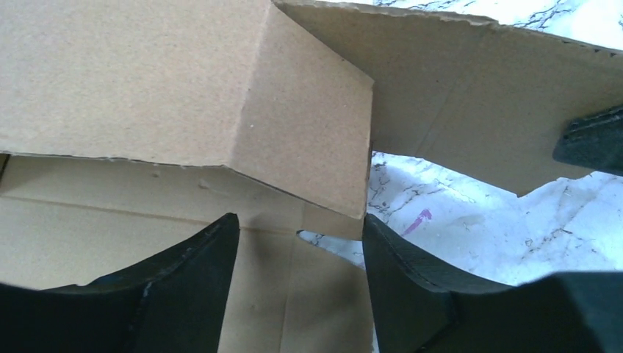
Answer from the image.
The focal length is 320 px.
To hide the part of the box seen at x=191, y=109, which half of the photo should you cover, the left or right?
left

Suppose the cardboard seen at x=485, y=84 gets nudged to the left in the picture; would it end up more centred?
yes

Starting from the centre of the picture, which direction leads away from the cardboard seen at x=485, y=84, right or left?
left

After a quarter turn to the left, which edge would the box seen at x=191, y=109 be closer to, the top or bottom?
bottom

